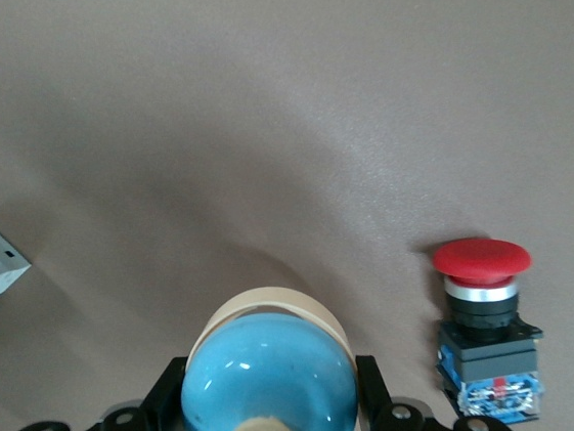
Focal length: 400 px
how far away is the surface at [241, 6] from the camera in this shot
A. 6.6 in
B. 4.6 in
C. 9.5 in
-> A
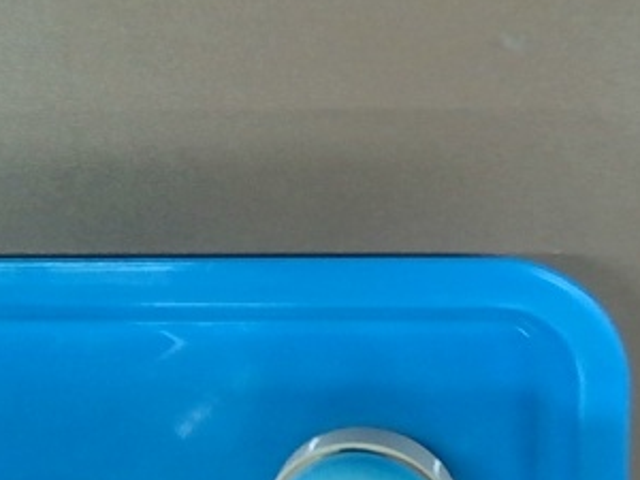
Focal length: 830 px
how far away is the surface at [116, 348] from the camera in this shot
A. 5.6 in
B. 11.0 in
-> B
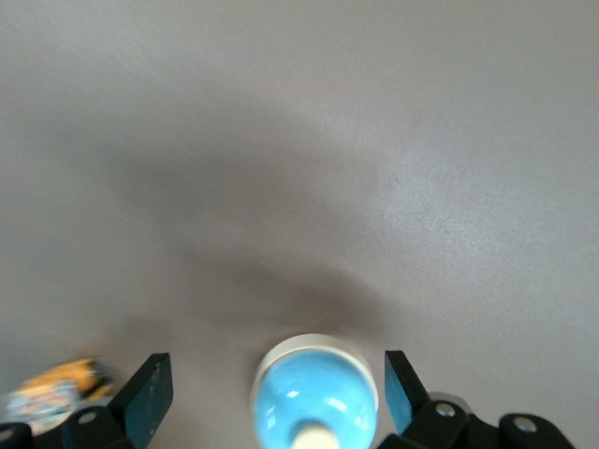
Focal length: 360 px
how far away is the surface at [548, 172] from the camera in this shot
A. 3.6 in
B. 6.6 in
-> B
